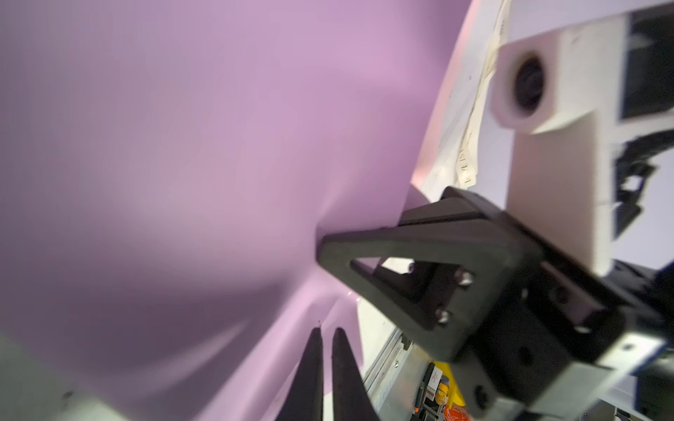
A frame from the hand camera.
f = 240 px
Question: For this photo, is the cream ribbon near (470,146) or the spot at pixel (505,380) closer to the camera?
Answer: the spot at pixel (505,380)

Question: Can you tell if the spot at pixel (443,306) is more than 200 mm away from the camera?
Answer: no

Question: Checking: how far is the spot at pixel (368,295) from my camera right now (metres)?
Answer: about 0.116 m

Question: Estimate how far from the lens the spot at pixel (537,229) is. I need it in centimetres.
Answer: about 10.6 cm

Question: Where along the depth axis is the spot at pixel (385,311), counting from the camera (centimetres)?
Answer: about 11.7 cm

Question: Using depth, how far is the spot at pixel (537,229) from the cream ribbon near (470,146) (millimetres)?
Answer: about 381 mm

